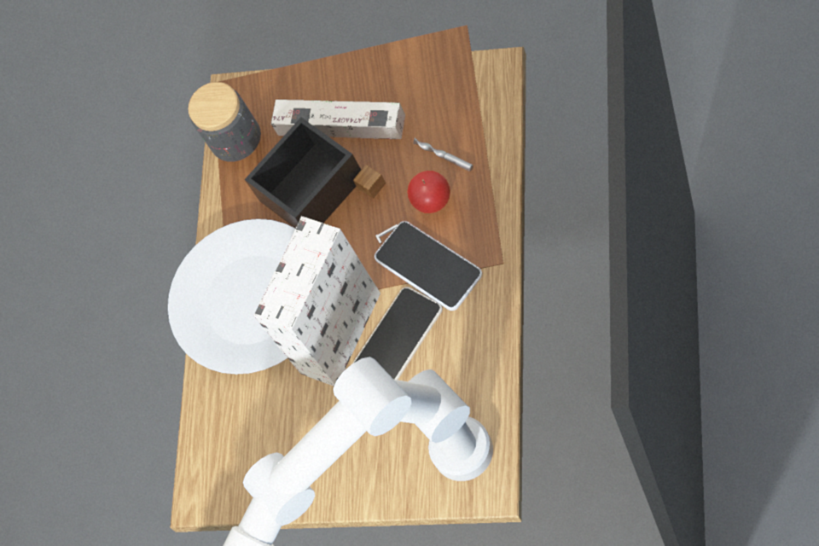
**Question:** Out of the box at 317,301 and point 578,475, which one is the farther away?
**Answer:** point 578,475

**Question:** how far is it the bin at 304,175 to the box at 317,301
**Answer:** 0.36 meters

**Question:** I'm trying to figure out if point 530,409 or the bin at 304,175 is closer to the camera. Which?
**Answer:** the bin at 304,175

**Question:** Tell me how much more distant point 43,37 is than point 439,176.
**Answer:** 1.16 meters

